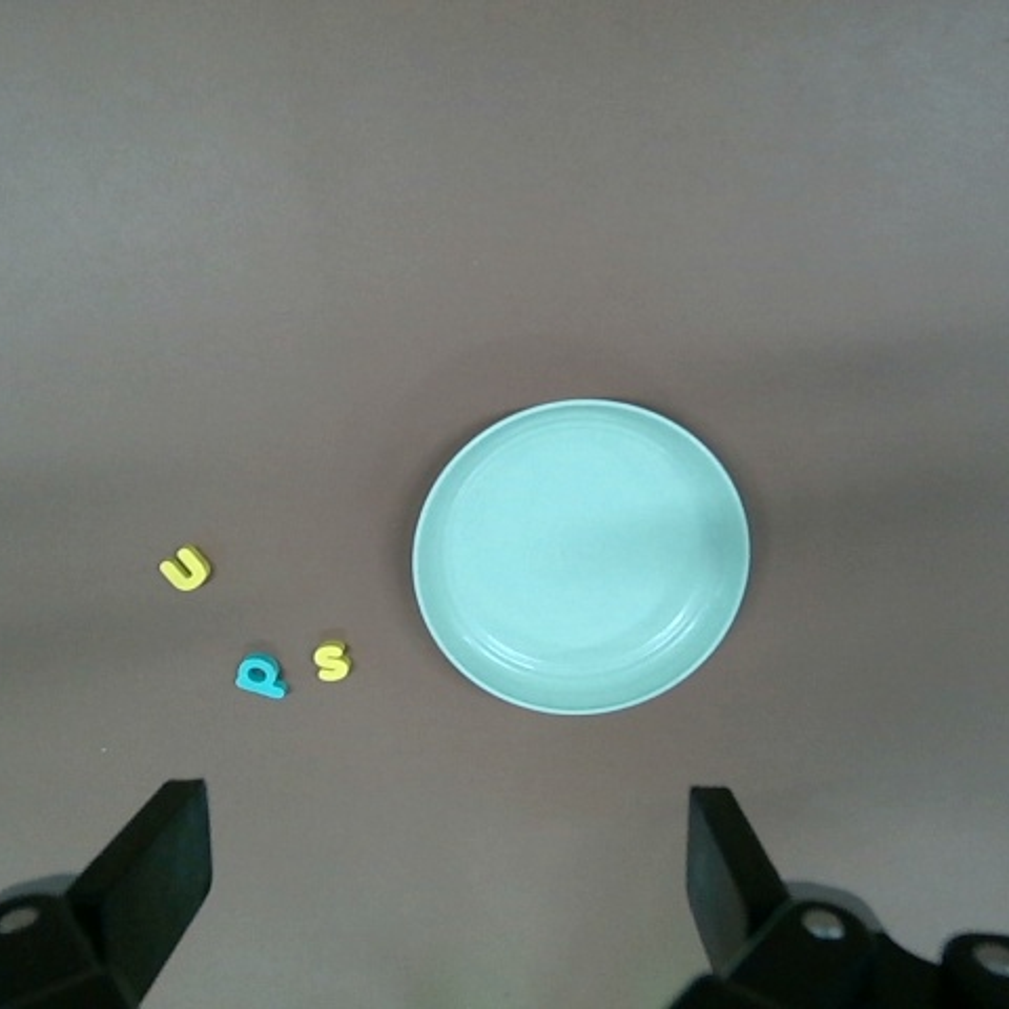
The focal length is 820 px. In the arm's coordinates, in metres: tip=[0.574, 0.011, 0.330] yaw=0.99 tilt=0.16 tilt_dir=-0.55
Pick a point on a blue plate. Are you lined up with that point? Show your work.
Blue plate: at (581, 551)
Spot straight below the gripper: (481, 460)
Error right in the picture ≈ 0.060 m
Error up in the picture ≈ -0.060 m
Picture right, in the arm's axes = (cos(yaw), sin(yaw)) = (cos(0.99), sin(0.99)) = (0.549, 0.836)
Picture up, in the arm's axes = (-sin(yaw), cos(yaw)) = (-0.836, 0.549)
Move = error right × picture right + error up × picture up = 0.060 × (0.549, 0.836) + (-0.060) × (-0.836, 0.549) = (0.083, 0.017) m
Goal = tip + move = (0.574, 0.011) + (0.083, 0.017) = (0.657, 0.028) m
Distance to move = √(0.083² + 0.017²) = 0.085 m
Lined up (within 0.02 m)? 0.085 ≥ 0.02, so no
